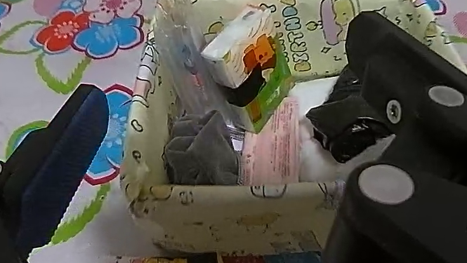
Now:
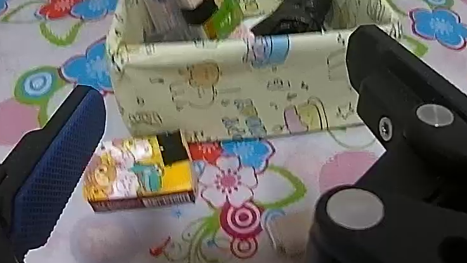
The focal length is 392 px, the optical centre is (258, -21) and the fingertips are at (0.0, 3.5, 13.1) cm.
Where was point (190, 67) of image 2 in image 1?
[240, 216]
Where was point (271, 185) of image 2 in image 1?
out of view
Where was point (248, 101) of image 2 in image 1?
[307, 232]
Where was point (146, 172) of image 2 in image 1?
out of view
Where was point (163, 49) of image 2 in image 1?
[202, 196]
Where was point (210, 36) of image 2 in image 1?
[253, 118]
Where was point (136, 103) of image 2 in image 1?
[163, 237]
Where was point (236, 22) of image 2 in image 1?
[285, 92]
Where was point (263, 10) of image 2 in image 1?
[316, 72]
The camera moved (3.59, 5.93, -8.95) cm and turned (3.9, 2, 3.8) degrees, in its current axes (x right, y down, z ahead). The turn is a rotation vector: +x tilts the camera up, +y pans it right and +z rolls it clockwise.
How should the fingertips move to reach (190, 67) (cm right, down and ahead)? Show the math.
Same point in image 1: (240, 216)
Lens distortion: too large to triangulate
Depth: about 22.9 cm
Right of the camera = (x - centre x) * depth / focal length = (190 - 258) * 22.9 / 392 = -4.0 cm
Down from the camera = (y - centre y) * depth / focal length = (67 - (-21)) * 22.9 / 392 = 5.1 cm
Offset = (right, down, depth) - fingertips = (-4.0, 5.1, 22.9) - (0.0, 3.5, 13.1) = (-4.0, 1.6, 9.8) cm
Would closing now pinch that exact spot? no
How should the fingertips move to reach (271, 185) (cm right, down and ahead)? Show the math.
Same point in image 1: out of view, so can't triangulate
Depth: about 24.4 cm
Right of the camera: about 0.9 cm
Down from the camera: about 14.1 cm
Offset = (right, down, depth) - fingertips = (0.9, 14.1, 24.4) - (0.0, 3.5, 13.1) = (0.9, 10.6, 11.3) cm
Would closing now pinch that exact spot? no
